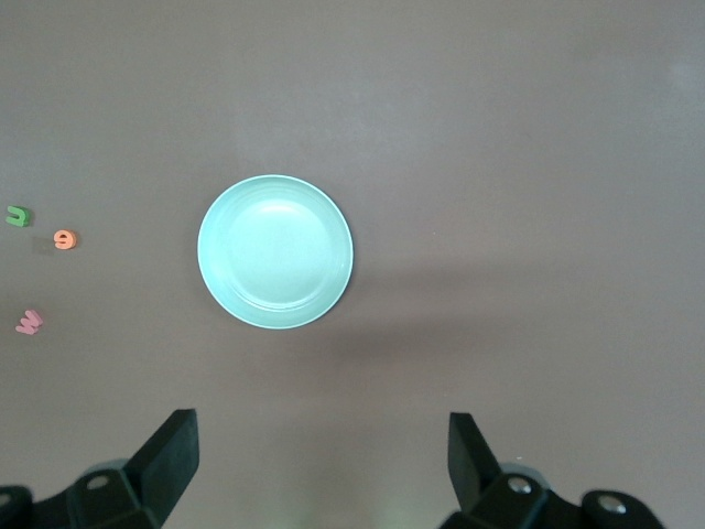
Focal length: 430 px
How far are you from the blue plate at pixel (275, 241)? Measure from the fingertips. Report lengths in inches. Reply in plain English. It's 16.4 in.
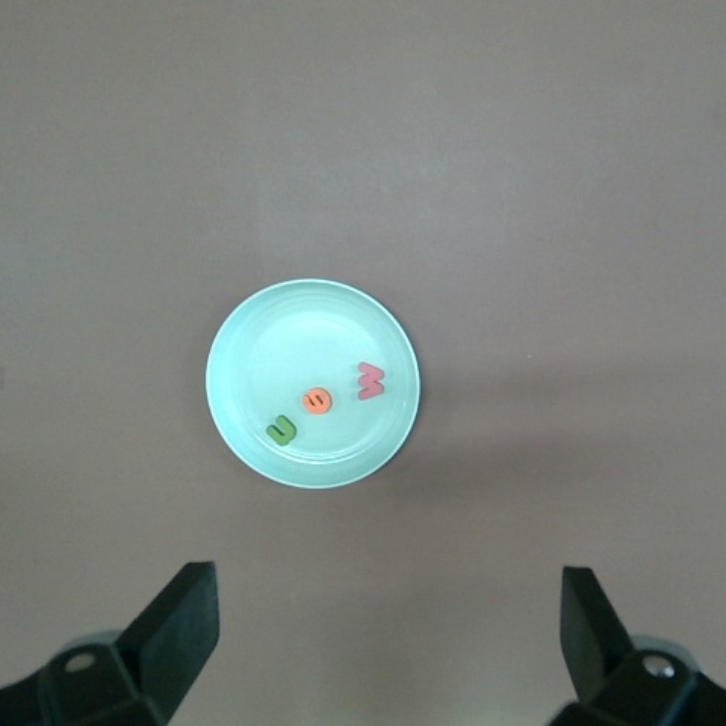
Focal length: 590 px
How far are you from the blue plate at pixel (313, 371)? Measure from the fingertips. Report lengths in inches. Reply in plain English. It's 16.3 in.
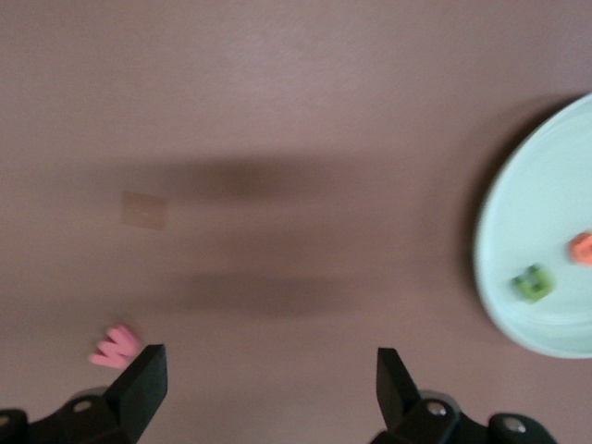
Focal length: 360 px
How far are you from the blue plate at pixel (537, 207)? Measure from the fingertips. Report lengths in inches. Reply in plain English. It's 8.6 in.
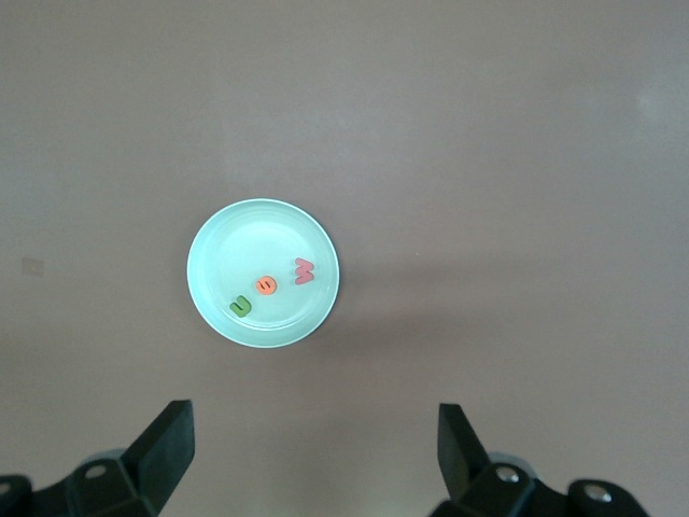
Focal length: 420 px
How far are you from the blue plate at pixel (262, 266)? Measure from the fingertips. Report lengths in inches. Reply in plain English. It's 16.3 in.
